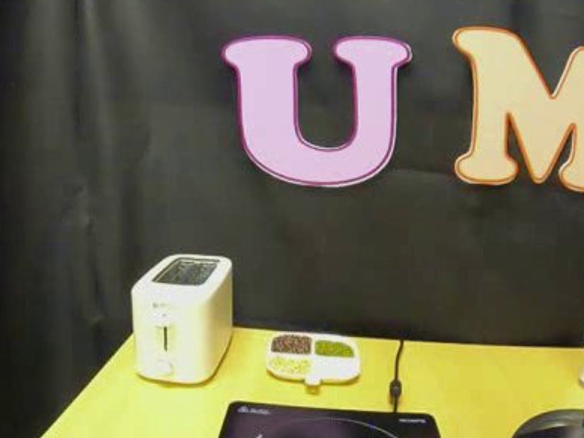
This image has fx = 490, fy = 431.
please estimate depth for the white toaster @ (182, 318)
about 629 millimetres
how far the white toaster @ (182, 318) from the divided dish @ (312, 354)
about 261 millimetres
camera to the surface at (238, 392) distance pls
about 663 millimetres
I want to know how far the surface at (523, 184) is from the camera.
about 782 millimetres
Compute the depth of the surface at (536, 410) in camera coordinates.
about 643 millimetres
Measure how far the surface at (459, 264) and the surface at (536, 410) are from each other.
about 310 millimetres
